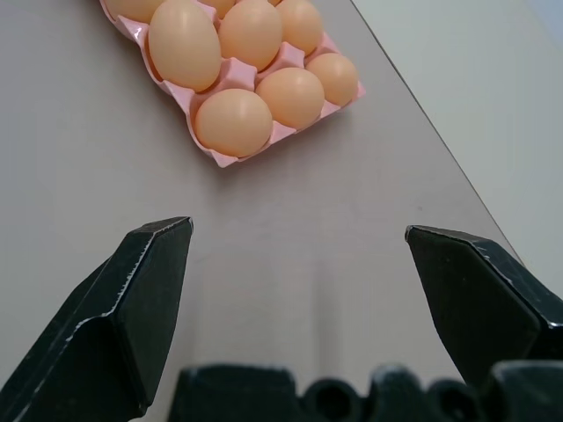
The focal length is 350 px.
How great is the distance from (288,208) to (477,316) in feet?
0.50

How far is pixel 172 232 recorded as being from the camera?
0.274 feet

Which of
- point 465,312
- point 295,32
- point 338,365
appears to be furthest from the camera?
point 295,32

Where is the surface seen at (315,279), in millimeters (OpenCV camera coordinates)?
(22, 41, 204)

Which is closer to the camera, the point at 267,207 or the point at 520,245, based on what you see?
the point at 267,207

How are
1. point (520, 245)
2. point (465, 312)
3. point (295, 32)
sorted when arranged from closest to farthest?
1. point (465, 312)
2. point (295, 32)
3. point (520, 245)

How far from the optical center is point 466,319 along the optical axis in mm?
74

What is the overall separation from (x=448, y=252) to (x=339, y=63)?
7.33 inches

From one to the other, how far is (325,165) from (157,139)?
11.2 centimetres

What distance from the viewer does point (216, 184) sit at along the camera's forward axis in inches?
8.15

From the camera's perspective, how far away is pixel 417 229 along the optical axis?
95mm

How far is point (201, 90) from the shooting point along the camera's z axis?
199 mm

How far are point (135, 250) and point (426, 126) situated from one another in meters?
0.31

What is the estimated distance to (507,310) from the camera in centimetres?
6.2

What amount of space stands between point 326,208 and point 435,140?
0.15m

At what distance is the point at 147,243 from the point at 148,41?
0.541 ft

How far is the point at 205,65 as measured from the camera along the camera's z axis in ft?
0.63

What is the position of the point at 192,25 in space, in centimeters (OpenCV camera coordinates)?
(-4.6, -10.1, 18.8)

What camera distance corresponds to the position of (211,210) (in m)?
0.20

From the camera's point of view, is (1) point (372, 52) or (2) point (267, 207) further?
(1) point (372, 52)

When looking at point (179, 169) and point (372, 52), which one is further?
point (372, 52)

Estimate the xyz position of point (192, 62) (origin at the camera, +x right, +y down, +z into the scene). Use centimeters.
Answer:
(-4.6, -8.0, 18.8)

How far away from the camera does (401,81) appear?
0.33 metres
